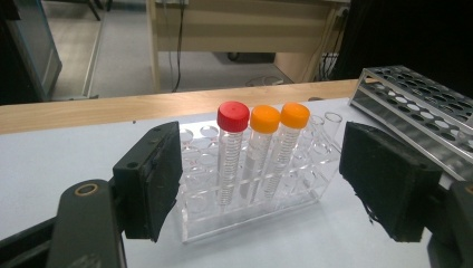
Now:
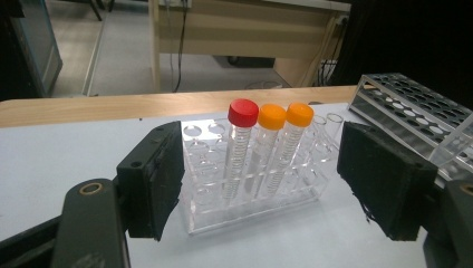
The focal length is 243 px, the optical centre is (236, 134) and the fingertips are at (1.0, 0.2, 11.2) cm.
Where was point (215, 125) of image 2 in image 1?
[208, 128]
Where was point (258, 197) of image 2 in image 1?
[255, 201]
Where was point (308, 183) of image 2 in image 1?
[308, 185]
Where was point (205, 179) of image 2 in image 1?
[198, 186]
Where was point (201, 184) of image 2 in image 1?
[193, 192]
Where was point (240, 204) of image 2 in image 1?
[236, 210]
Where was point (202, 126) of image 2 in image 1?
[194, 129]
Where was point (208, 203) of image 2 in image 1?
[201, 211]
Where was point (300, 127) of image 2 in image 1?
[296, 129]
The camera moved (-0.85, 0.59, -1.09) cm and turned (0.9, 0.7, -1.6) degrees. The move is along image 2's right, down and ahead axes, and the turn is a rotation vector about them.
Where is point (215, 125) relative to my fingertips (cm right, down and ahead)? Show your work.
Same point in image 1: (208, 128)
Lens distortion: small
Without the rotation = (208, 128) rotated by (-0.9, -0.7, 1.6) degrees = (205, 131)
Shift in x = 205 − 215 = -10 px
Pixels from centre = 205 − 236 = -31 px
Depth = (focal length × move right − pixels from centre × move ahead) ÷ shift = (243 × (-0.85) − (-31) × (-1.09)) ÷ (-10) = (-206.55 − 33.79) ÷ (-10) = -240.34 ÷ (-10) = 24.0 cm
Right of the camera = (x − centre x) × depth ÷ focal length = (215 − 236) × 24.0 ÷ 243 = -2.1 cm
Down from the camera = (y − centre y) × depth ÷ focal length = (125 − 134) × 24.0 ÷ 243 = -0.9 cm
From the fingertips = (right, down, depth) − fingertips = (-2.1, -0.9, 24.0) − (1.0, 0.2, 11.2) = (-3.1, -1.1, 12.8) cm
If I closed now, would that point be between the fingertips? no
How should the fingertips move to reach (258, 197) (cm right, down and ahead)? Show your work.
Same point in image 1: (255, 201)
Lens distortion: small
Without the rotation = (255, 201) rotated by (-0.9, -0.7, 1.6) degrees = (250, 206)
Shift in y = 206 − 197 = 9 px, too small to triangulate
Depth by eye ≈ 23.7 cm
Right of the camera = (x − centre x) × depth ÷ focal length = (258 − 236) × 23.7 ÷ 243 = 2.1 cm
Down from the camera = (y − centre y) × depth ÷ focal length = (197 − 134) × 23.7 ÷ 243 = 6.1 cm
From the fingertips = (right, down, depth) − fingertips = (2.1, 6.1, 23.7) − (1.0, 0.2, 11.2) = (1.1, 5.9, 12.5) cm
If I closed now, would that point be between the fingertips? no
